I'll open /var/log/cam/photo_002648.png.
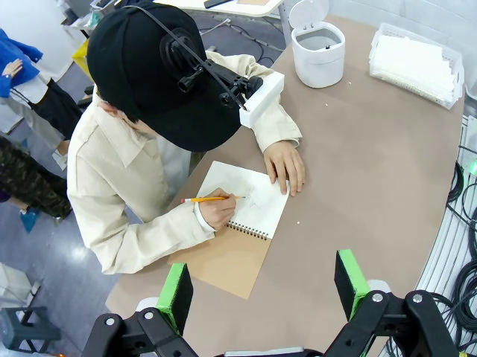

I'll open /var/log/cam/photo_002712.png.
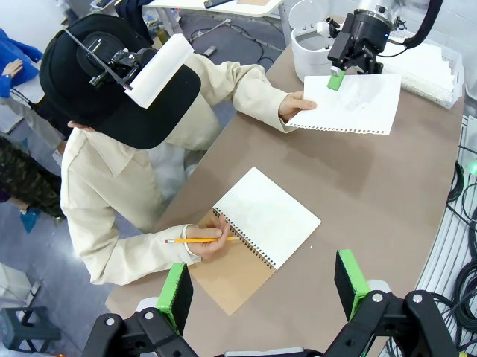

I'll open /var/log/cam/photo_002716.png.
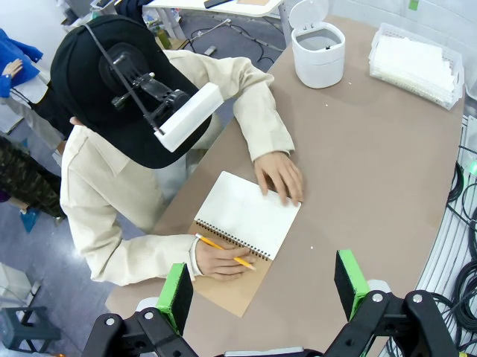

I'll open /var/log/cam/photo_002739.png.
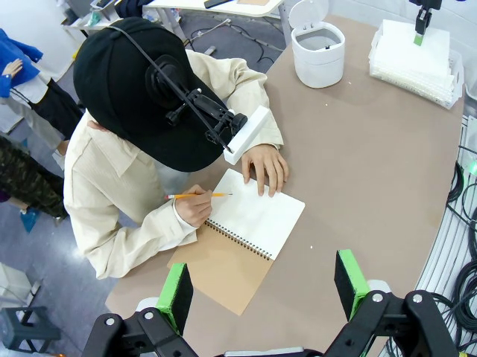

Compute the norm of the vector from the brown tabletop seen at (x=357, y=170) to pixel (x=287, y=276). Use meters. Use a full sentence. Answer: In the real scene, the brown tabletop seen at (x=357, y=170) and pixel (x=287, y=276) are separated by 0.289 m, point to point.
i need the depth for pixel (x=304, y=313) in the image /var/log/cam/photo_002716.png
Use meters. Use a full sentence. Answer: Seen from the camera, pixel (x=304, y=313) in the image /var/log/cam/photo_002716.png lies at a depth of 0.491 m.
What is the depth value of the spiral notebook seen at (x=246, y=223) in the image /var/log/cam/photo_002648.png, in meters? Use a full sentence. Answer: The depth of the spiral notebook seen at (x=246, y=223) in the image /var/log/cam/photo_002648.png is 0.596 m.
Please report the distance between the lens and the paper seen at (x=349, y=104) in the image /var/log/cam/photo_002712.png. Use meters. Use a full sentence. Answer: The estimated depth of the paper seen at (x=349, y=104) in the image /var/log/cam/photo_002712.png from the camera is 0.464 m.
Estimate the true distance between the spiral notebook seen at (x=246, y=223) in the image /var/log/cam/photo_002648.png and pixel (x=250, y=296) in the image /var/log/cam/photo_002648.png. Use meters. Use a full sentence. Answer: The real-world distance between the spiral notebook seen at (x=246, y=223) in the image /var/log/cam/photo_002648.png and pixel (x=250, y=296) in the image /var/log/cam/photo_002648.png is approximately 0.161 m.
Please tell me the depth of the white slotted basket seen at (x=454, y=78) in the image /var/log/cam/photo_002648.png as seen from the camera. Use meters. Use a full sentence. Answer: The range from the camera to the white slotted basket seen at (x=454, y=78) in the image /var/log/cam/photo_002648.png is 0.572 m.
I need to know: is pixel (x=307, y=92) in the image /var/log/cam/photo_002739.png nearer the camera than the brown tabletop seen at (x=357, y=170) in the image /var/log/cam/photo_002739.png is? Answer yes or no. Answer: no
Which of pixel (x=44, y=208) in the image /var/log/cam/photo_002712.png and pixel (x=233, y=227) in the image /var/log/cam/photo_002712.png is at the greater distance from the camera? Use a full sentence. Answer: Of pixel (x=44, y=208) in the image /var/log/cam/photo_002712.png and pixel (x=233, y=227) in the image /var/log/cam/photo_002712.png, the camera is farther from pixel (x=44, y=208) in the image /var/log/cam/photo_002712.png.
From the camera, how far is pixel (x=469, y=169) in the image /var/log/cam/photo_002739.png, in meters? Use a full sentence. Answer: In camera coordinates, pixel (x=469, y=169) in the image /var/log/cam/photo_002739.png has a depth of 0.621 m.
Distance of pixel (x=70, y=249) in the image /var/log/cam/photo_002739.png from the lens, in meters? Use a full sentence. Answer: The camera depth at pixel (x=70, y=249) in the image /var/log/cam/photo_002739.png is 1.695 m.
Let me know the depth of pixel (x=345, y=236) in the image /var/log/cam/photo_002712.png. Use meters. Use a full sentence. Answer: Pixel (x=345, y=236) in the image /var/log/cam/photo_002712.png has a depth from the camera of 0.534 m.
